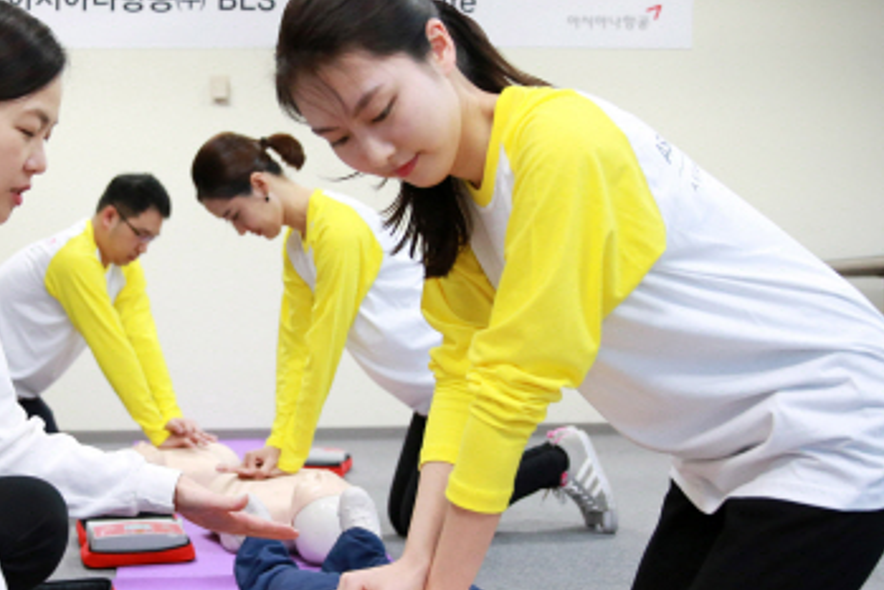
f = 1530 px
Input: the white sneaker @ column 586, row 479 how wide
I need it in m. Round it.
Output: I'd estimate 0.1 m.
